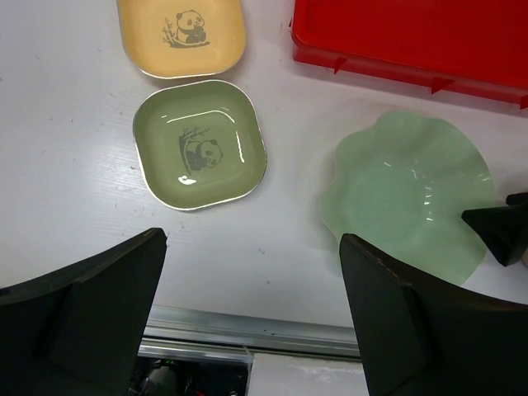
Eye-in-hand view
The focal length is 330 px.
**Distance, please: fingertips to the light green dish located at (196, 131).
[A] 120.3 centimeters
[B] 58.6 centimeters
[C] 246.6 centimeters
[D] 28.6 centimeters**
[D] 28.6 centimeters

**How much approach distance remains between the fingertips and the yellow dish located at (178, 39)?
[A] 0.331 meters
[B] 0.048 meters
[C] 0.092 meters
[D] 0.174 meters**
[A] 0.331 meters

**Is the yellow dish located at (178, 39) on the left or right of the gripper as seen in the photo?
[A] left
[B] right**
[A] left

